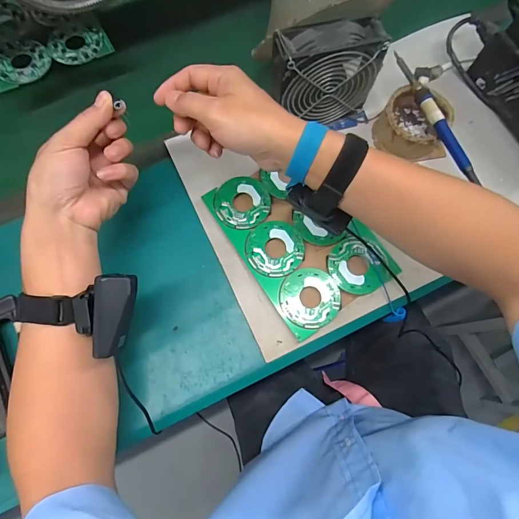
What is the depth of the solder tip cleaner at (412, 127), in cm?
44.9
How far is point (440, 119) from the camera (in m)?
0.416
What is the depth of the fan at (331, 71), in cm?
41.8
